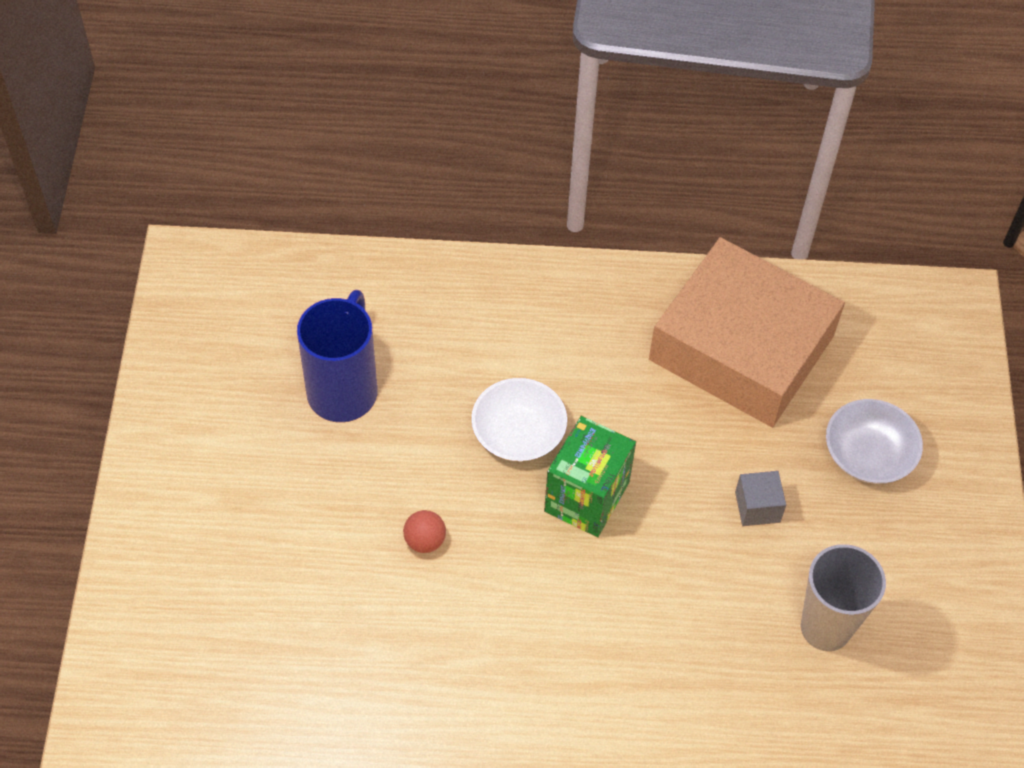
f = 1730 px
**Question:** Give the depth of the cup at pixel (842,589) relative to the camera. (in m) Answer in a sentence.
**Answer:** The cup at pixel (842,589) sits about 1.56 m away.

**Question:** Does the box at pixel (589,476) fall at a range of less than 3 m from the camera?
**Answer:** Yep.

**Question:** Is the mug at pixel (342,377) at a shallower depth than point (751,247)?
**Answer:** Yep.

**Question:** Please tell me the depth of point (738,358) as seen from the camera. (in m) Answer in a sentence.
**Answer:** It's 1.65 m away.

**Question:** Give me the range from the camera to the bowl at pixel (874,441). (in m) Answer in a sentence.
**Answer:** The camera is 1.68 m from the bowl at pixel (874,441).

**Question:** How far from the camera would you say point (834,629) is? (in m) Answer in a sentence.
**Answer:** It's about 1.51 m away.

